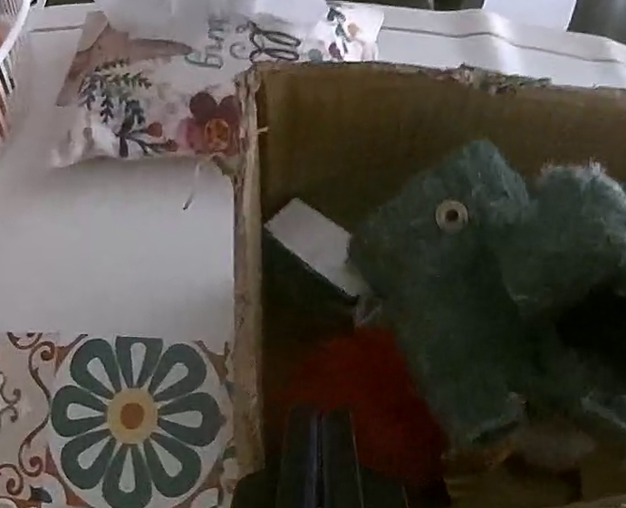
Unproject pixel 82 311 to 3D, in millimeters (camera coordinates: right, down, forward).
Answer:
(-129, 31, 293)

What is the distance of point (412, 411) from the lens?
202 mm

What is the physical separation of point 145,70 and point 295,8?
0.308ft

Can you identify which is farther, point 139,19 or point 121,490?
point 139,19

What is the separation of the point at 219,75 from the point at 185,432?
7.74 inches

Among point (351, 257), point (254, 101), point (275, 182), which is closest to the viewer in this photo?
point (254, 101)

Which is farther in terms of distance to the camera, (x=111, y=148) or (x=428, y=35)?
(x=428, y=35)

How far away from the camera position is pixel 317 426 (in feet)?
0.370

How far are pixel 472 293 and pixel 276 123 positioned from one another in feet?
0.301

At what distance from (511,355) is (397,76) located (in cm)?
10.0

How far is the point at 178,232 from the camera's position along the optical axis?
321mm

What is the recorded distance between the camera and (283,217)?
23.2 centimetres

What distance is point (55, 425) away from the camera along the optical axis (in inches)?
10.30

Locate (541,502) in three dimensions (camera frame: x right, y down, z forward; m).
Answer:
(0.112, 0.120, 0.236)

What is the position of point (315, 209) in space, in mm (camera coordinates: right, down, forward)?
(1, -19, 241)

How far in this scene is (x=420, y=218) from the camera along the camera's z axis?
19.1 centimetres

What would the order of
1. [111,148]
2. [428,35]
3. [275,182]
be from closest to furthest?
[275,182], [111,148], [428,35]

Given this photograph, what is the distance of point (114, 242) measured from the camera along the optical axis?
31.6 cm

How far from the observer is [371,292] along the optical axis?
21.1 centimetres

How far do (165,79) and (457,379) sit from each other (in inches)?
9.27

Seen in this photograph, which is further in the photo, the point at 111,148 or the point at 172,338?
the point at 111,148

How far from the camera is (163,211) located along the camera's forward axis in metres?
0.327
